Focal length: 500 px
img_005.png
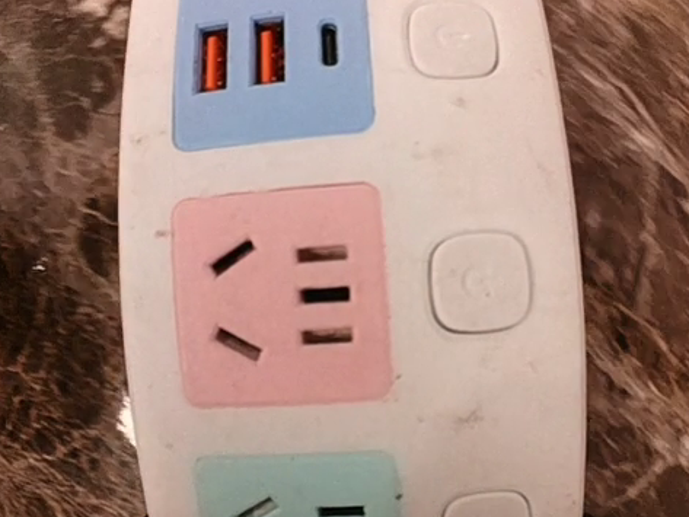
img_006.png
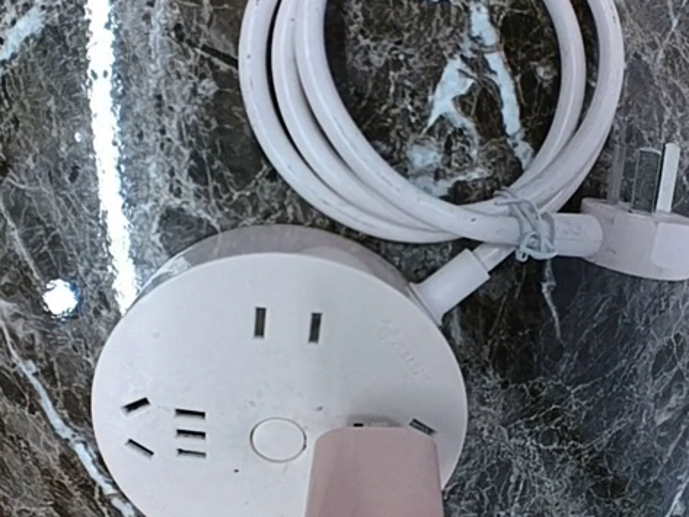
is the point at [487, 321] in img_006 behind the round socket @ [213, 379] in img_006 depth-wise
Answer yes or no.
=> yes
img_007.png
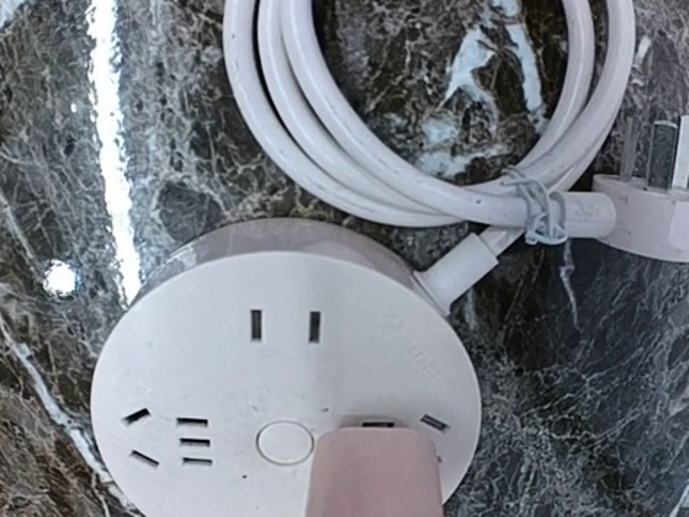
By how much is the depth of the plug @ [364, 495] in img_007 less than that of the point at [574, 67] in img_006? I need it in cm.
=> 4.4
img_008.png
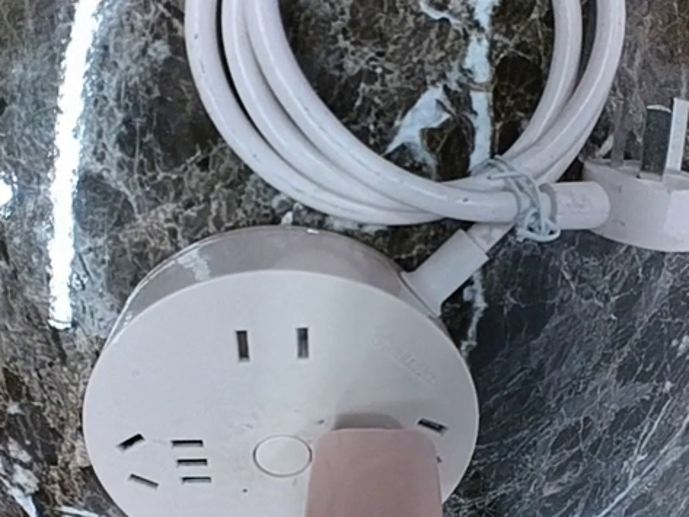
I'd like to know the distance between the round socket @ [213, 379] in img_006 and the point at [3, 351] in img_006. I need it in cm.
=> 8.6
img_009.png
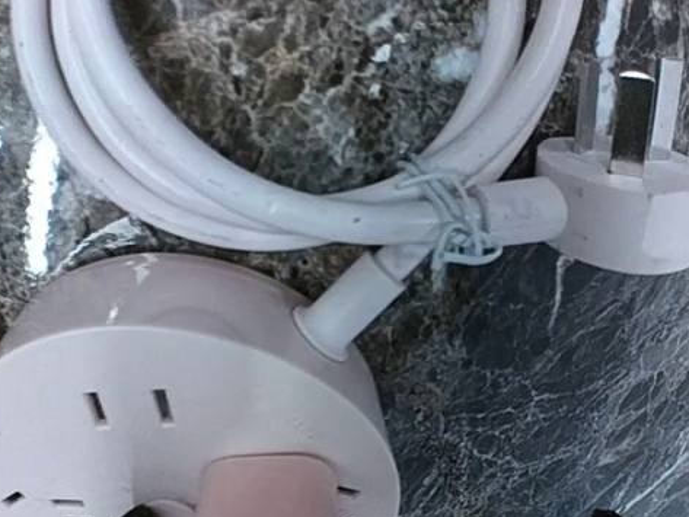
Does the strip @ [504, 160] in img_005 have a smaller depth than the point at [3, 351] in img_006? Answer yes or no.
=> yes
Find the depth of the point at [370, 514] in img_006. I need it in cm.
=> 7.7
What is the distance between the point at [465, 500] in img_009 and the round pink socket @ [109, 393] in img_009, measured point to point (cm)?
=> 12.0
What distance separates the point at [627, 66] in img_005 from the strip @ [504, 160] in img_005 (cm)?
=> 6.4
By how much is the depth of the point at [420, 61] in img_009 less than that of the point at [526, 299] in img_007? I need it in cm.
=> 5.2
